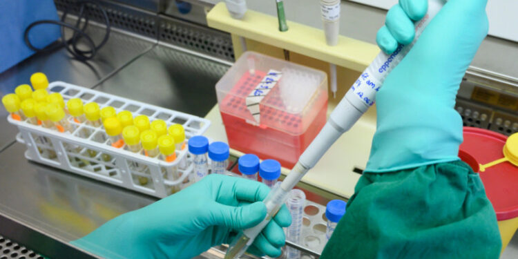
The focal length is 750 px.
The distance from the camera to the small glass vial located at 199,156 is 65.5 cm.
